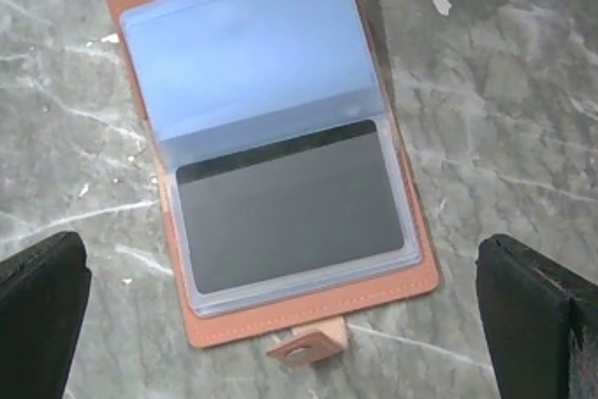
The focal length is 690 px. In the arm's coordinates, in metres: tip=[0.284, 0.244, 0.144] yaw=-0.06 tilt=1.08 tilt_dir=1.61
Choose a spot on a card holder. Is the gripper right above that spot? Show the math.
Card holder: pixel (296, 225)
Going straight down, the gripper lands at: (354, 267)
Gap right in the image ≈ -0.023 m
Gap up in the image ≈ 0.017 m
Image right, in the arm's axes = (cos(yaw), sin(yaw)) = (cos(-0.06), sin(-0.06)) = (0.998, -0.060)
Image up, in the arm's axes = (-sin(yaw), cos(yaw)) = (0.060, 0.998)
Move = gap right × image right + gap up × image up = -0.023 × (0.998, -0.060) + 0.017 × (0.060, 0.998) = (-0.022, 0.018) m
New position = tip + move = (0.284, 0.244) + (-0.022, 0.018) = (0.262, 0.262) m
Distance to move = √((-0.022)² + 0.018²) = 0.028 m
Lined up (within 0.02 m)? 0.028 ≥ 0.02, so no
